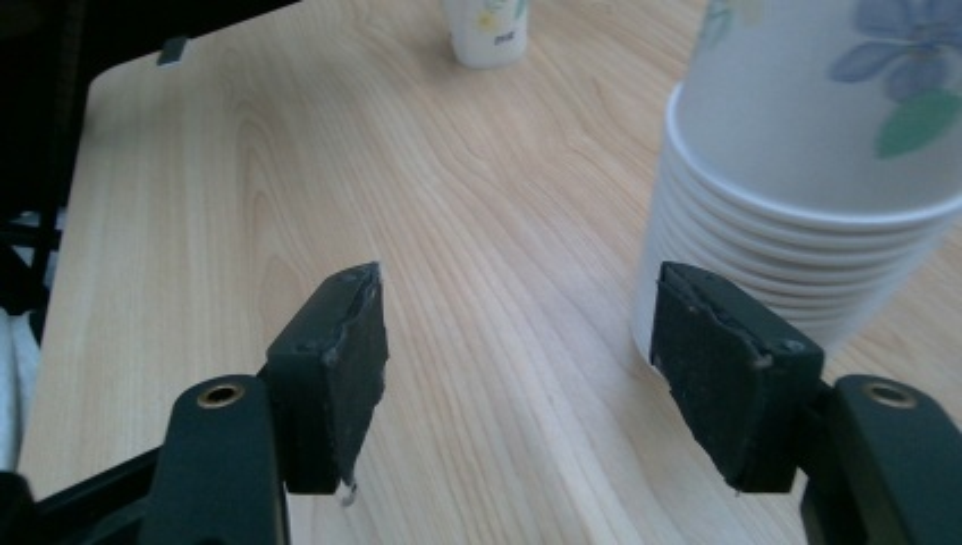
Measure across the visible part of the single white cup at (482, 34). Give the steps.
Actual size ≈ 5.3 cm
Endpoints: (450, 34), (527, 34)
Size in pixels = 527 - 450 = 77 px
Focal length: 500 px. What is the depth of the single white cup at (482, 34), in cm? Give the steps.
Distance = focal length · actual size / size in pixels = 500 · 5.3 / 77 = 34.4 cm
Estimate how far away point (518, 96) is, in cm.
32.4
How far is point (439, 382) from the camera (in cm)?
20.8
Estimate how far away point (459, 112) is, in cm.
32.3
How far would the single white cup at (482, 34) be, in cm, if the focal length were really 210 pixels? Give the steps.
Distance = focal length · actual size / size in pixels = 210 · 5.3 / 77 = 14.5 cm
